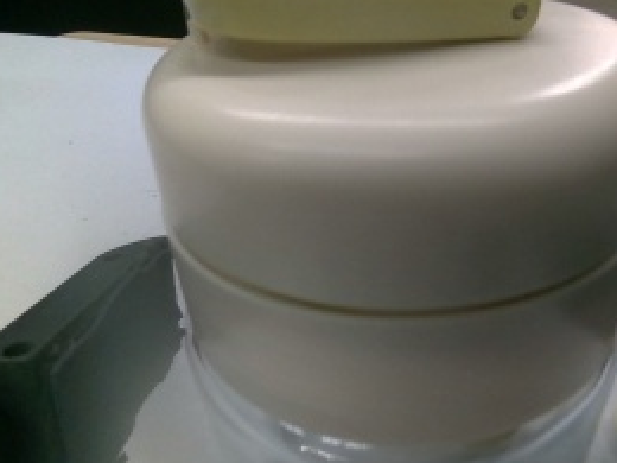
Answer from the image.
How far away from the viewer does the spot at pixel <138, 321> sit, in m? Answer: Looks like 0.076 metres.
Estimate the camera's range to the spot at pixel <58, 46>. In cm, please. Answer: About 57.2 centimetres.
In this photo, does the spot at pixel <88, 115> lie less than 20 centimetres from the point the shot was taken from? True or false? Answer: false
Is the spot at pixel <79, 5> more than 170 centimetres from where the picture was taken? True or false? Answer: false
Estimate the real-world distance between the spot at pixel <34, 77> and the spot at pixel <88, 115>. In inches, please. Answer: Straight line: 5.5 inches.
